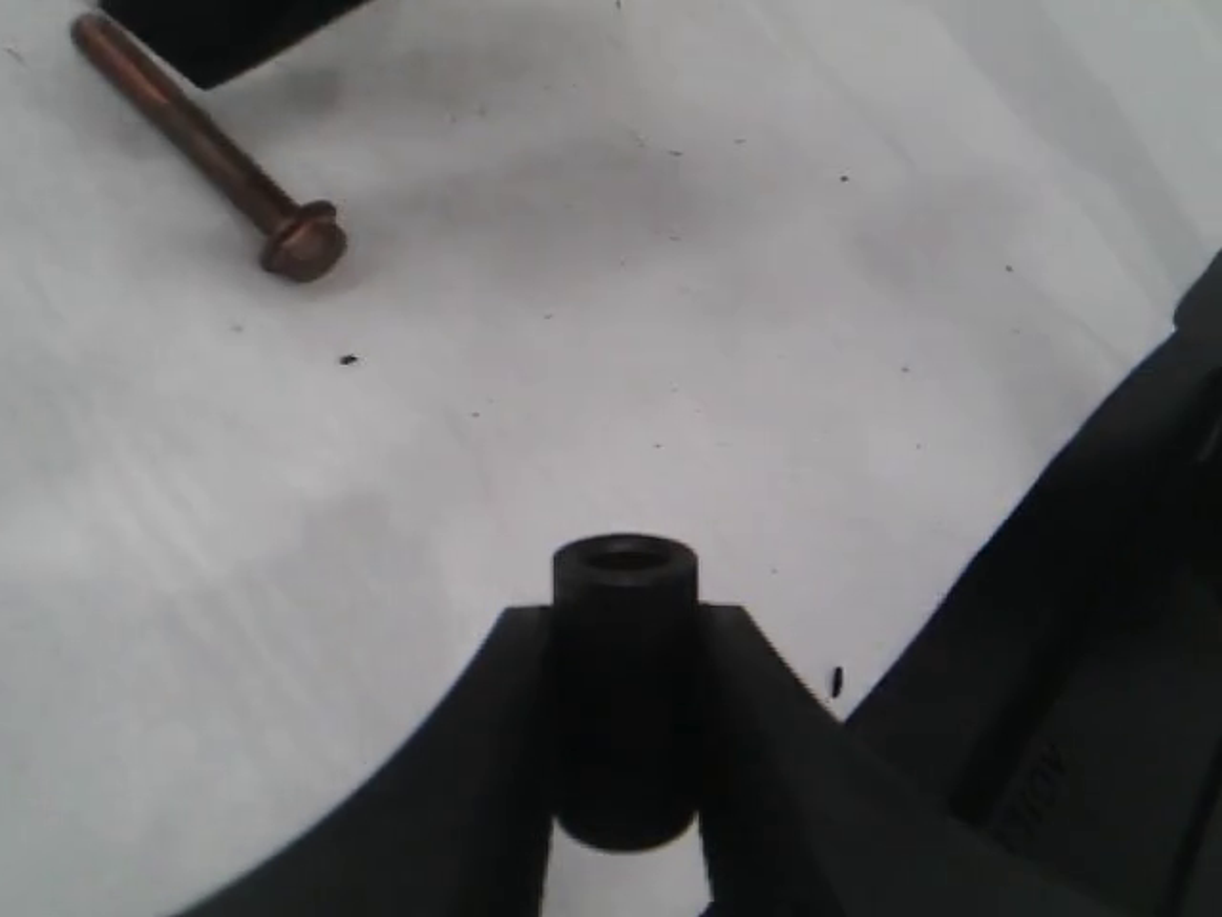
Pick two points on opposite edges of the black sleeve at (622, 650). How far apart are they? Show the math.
Actual size ≈ 3.6 cm
Opposite edges: (619, 853), (624, 535)
Apparent size = √((624 − 619)² + (853 − 535)²) = 318 px
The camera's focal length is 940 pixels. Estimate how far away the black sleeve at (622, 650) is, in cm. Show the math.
Depth = focal length × actual size / apparent size = 940 × 3.6 / 318 = 10.6 cm
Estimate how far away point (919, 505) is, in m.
0.288
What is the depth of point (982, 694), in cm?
26.6
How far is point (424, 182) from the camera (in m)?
0.241
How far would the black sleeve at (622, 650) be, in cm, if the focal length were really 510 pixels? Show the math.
Depth = focal length × actual size / apparent size = 510 × 3.6 / 318 = 5.8 cm
